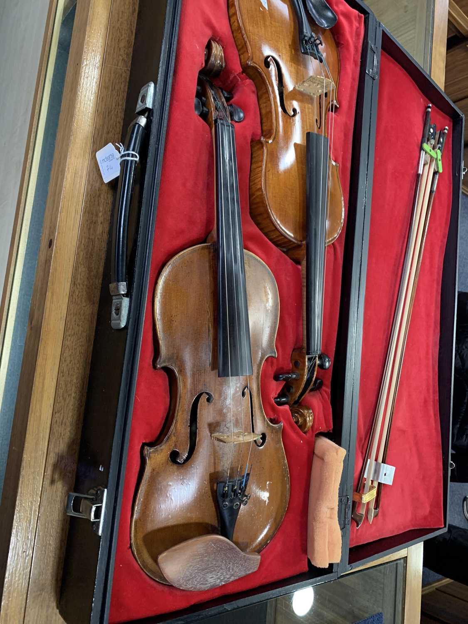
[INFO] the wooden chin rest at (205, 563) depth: 26.9in
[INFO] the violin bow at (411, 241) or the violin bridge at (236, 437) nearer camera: the violin bridge
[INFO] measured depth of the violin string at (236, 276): 28.5in
